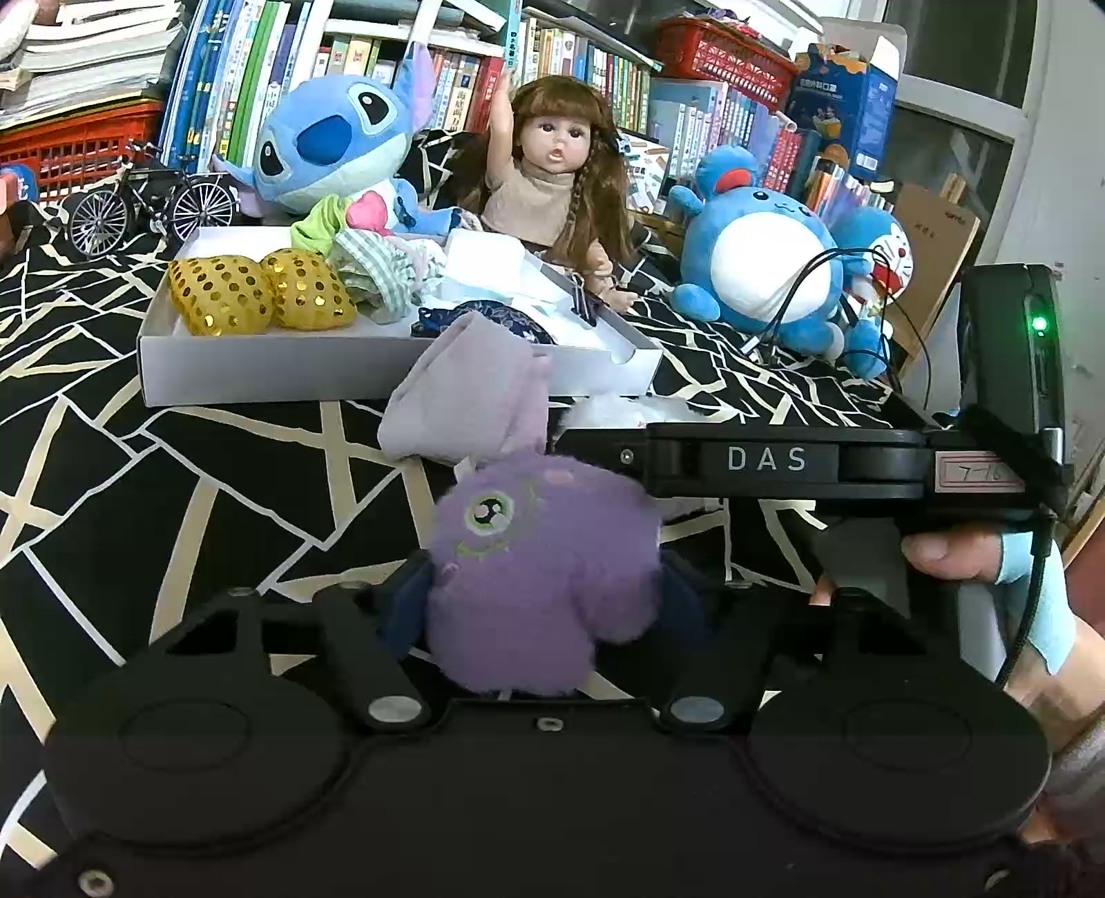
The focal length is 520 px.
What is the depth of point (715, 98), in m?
0.58
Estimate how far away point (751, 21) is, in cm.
65.9
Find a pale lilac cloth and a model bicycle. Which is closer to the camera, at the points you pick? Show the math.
Pale lilac cloth: at (474, 397), depth ≈ 19.9 cm
Model bicycle: at (174, 204), depth ≈ 35.4 cm
Depths: 19.9 < 35.4
Closer to the camera: pale lilac cloth
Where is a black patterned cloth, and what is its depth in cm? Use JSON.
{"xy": [132, 510], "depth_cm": 14.3}
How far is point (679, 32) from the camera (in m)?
0.57
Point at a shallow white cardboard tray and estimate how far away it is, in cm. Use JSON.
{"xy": [362, 360], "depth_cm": 23.3}
